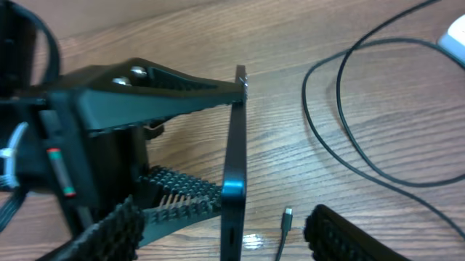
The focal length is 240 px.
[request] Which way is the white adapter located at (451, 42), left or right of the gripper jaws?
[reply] Horizontally, the white adapter located at (451, 42) is offset from the gripper to the right.
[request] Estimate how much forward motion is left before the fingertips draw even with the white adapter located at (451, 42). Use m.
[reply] Only counting the approach direction, the white adapter located at (451, 42) is forward of the fingertip plane by 0.254 metres.
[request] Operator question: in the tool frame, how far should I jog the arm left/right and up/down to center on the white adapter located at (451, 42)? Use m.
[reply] To line the gripper up with the white adapter located at (451, 42) in its own frame, it should move 0.285 metres to the right and 0.048 metres up.
